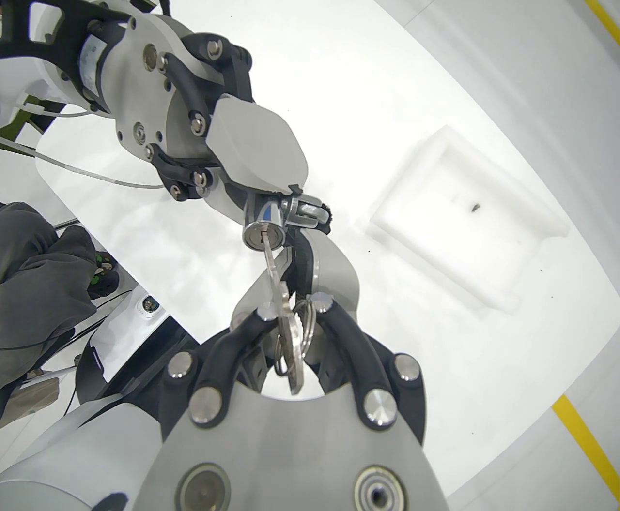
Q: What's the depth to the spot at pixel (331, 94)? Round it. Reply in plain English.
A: The depth is 35cm.
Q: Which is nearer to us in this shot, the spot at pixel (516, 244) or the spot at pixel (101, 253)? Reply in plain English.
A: Closer: the spot at pixel (516, 244)
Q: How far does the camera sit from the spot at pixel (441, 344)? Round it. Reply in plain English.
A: 38cm, roughly.
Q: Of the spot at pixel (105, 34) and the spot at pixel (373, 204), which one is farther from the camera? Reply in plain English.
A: The spot at pixel (373, 204) is deeper.
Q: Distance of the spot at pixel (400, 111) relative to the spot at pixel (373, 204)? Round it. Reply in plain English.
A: Close to 16cm.
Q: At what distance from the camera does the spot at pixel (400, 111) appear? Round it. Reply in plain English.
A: Estimated at 35cm.
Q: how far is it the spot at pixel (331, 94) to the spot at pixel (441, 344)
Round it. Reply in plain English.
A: 45cm
